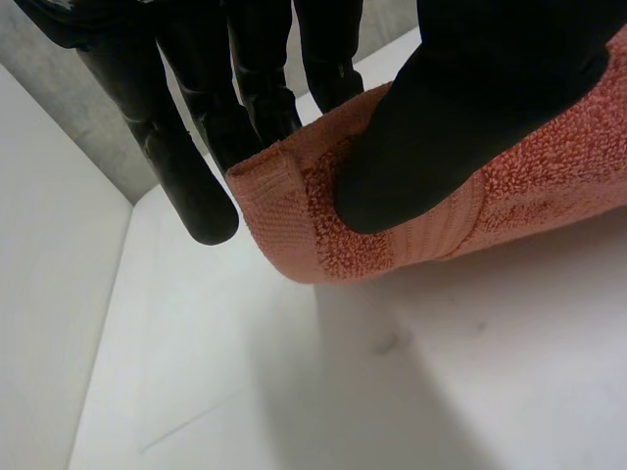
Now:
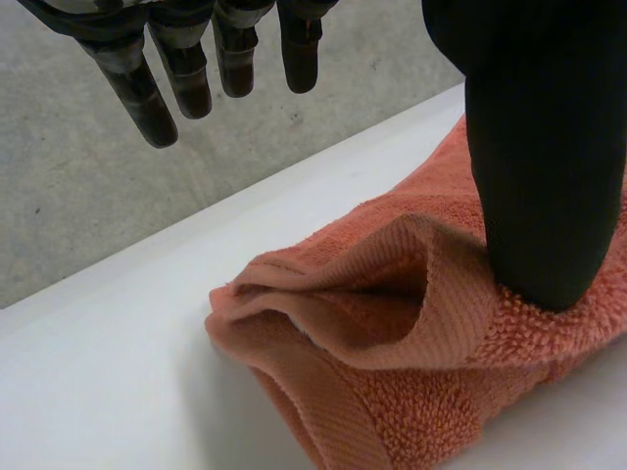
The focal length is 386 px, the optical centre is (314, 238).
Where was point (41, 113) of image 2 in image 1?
out of view
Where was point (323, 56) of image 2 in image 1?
out of view
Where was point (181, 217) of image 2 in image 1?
[368, 53]
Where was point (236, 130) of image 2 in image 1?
out of view
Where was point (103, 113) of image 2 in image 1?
out of view
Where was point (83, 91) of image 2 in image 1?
out of view
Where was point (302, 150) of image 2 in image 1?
out of view
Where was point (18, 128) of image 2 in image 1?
out of view
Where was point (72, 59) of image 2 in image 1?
out of view
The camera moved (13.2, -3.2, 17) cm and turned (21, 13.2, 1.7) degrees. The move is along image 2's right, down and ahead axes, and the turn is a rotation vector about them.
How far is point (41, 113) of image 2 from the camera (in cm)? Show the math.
In image 1: out of view, so can't triangulate
Depth ≈ 50.7 cm
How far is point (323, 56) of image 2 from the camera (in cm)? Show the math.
In image 1: out of view, so can't triangulate
Depth ≈ 69.3 cm
